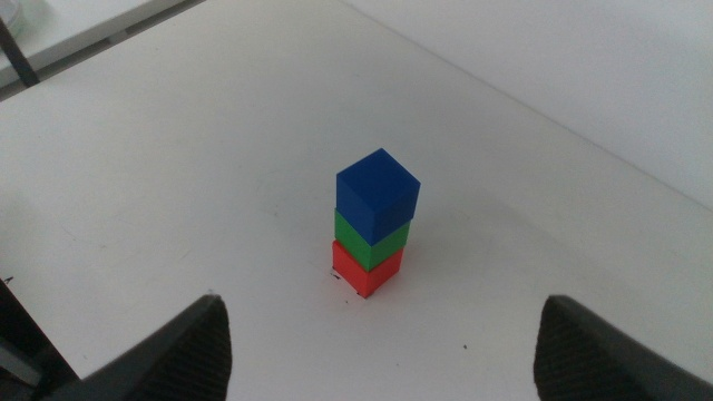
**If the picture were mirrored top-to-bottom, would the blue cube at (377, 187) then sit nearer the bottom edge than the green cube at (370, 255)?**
yes

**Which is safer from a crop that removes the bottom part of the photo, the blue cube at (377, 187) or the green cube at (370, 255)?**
the blue cube

